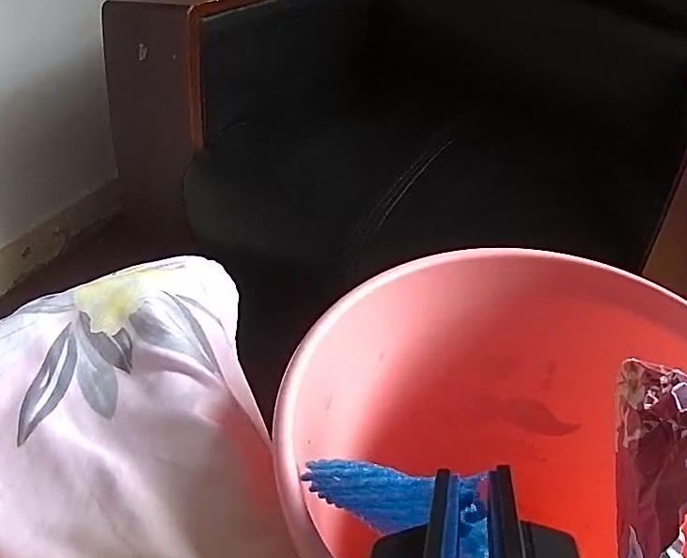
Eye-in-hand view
Q: So how far away from us is the surface at (x=210, y=272) in this picture?
A: 33.3cm
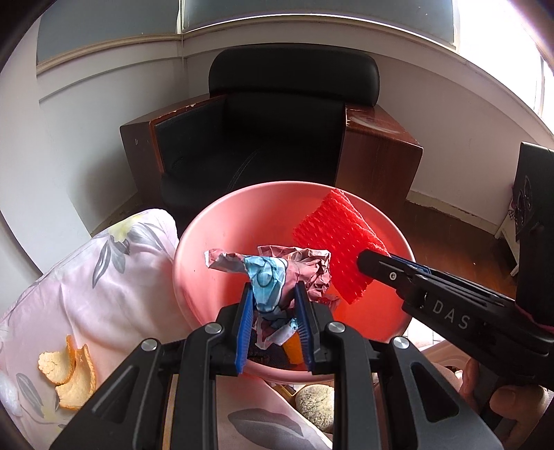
Q: So how far away from us is the surface at (x=200, y=215) in this picture?
A: 21.1cm
